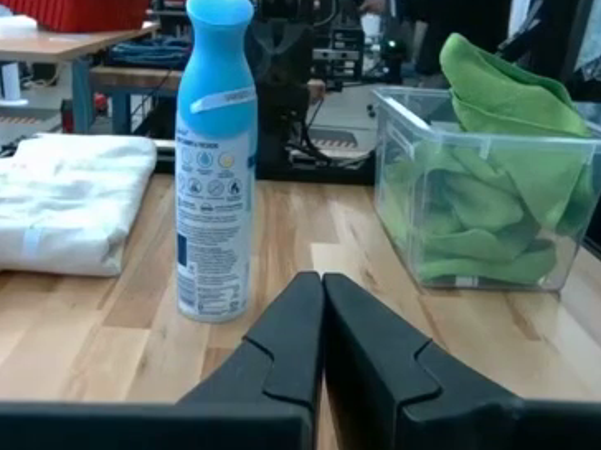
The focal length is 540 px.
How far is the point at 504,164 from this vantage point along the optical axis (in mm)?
454

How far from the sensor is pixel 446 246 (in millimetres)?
504

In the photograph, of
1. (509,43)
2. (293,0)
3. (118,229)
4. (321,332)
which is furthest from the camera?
(509,43)

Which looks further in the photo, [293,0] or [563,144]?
[293,0]

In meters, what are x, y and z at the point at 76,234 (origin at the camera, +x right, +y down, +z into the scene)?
(-0.191, 0.008, 0.449)

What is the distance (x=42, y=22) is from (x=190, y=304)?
6.825 feet

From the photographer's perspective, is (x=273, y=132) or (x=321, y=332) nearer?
(x=321, y=332)

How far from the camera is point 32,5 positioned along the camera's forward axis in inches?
80.35

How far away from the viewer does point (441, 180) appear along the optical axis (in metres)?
0.469

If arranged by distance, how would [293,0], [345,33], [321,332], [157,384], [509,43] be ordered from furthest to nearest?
[509,43]
[345,33]
[293,0]
[157,384]
[321,332]

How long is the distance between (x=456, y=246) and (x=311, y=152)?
1.115 ft

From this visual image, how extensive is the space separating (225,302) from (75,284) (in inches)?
5.54

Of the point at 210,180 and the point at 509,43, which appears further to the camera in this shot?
the point at 509,43

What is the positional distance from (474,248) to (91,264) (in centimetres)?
34.3

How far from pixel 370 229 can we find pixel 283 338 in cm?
55.6

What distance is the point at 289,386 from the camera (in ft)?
0.205

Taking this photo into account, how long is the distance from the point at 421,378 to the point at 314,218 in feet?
1.899

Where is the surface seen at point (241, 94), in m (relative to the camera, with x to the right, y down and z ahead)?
(-0.040, -0.089, 0.362)

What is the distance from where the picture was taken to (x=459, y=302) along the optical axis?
1.594 ft

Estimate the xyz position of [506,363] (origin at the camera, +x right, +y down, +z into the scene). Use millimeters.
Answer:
(152, 102, 405)

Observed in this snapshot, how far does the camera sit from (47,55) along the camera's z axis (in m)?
1.442

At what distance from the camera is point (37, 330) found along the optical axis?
0.391 meters

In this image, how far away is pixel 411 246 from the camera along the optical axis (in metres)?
0.529
